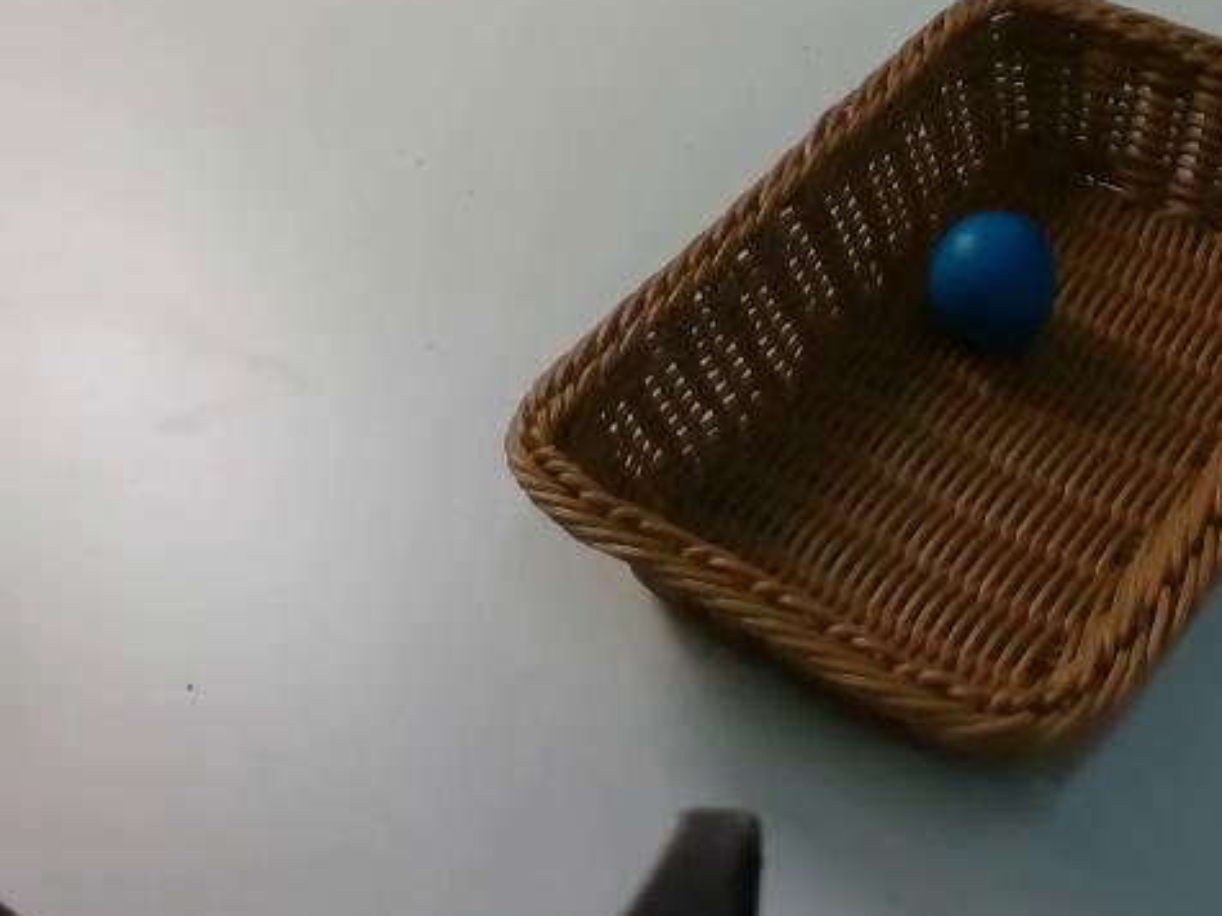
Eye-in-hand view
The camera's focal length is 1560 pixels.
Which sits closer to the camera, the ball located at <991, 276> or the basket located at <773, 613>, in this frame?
The basket.
